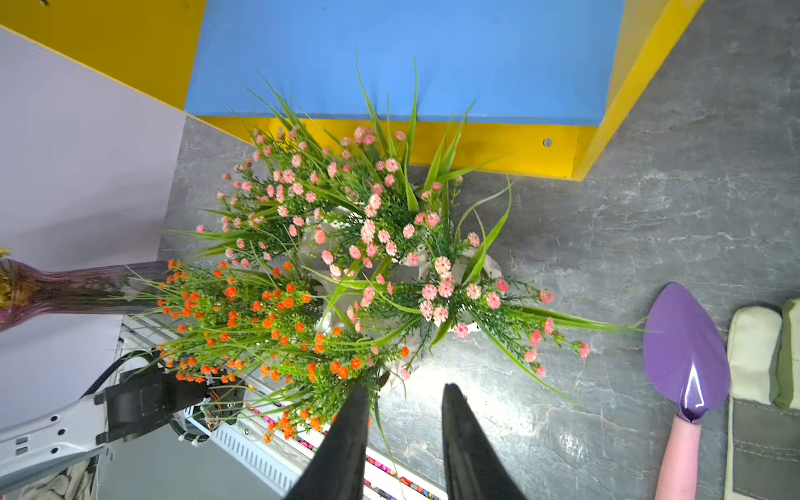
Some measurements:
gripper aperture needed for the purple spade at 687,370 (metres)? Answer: about 0.075 m
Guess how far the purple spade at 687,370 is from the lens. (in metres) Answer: about 0.249 m
